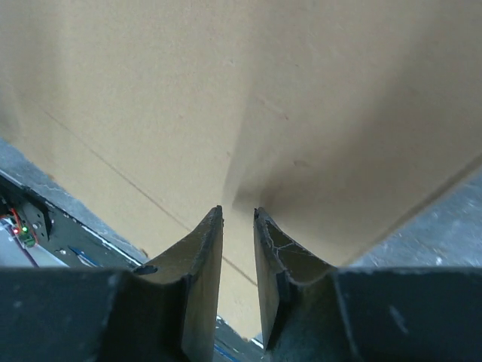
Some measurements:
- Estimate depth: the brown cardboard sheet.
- about 11.2 cm
